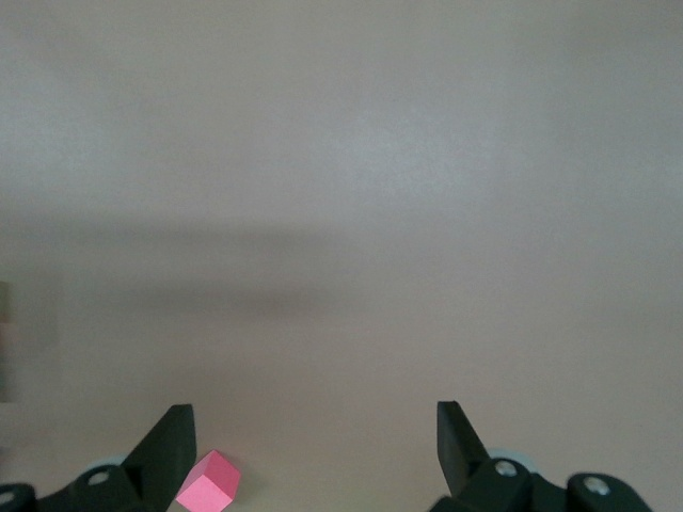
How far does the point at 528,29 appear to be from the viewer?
1.816ft

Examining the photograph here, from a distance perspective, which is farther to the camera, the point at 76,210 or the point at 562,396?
the point at 562,396

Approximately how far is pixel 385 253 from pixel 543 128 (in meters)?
0.282

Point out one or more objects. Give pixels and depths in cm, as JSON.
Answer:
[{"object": "loose pink block", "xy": [209, 486], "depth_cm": 59.4}]

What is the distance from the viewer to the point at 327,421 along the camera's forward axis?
64.3cm

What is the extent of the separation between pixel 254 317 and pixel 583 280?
49.4cm

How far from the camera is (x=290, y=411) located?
2.096 feet

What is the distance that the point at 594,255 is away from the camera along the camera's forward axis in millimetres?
608

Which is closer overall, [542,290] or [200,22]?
[200,22]

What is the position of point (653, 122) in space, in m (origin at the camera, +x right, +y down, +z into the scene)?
(0.437, -0.192, 0.578)

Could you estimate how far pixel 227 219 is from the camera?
587 mm

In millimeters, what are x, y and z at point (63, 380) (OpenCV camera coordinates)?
(-426, 186, 622)

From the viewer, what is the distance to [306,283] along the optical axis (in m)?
0.606

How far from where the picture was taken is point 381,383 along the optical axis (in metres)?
0.634

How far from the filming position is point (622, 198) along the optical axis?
595 millimetres

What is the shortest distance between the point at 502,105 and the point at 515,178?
10.4cm

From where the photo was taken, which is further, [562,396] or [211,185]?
[562,396]

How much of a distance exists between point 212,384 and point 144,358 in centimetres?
10.9
